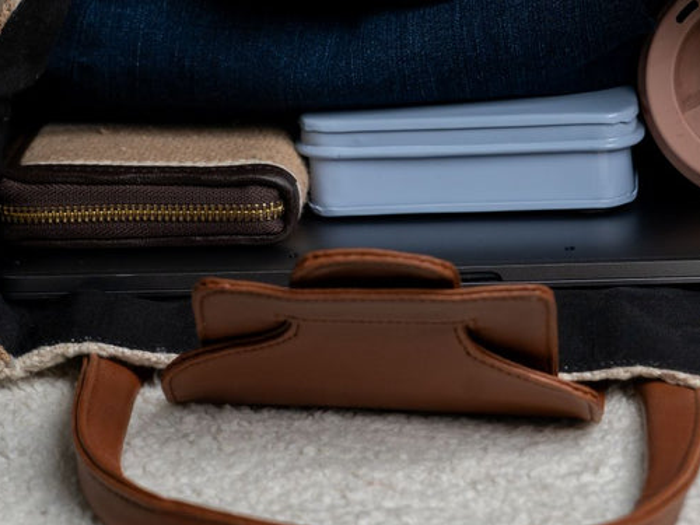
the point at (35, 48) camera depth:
71.5cm
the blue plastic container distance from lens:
75.8cm
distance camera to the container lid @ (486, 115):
75.5cm
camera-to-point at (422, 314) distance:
64.4cm
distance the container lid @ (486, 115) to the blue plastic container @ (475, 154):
1.6cm
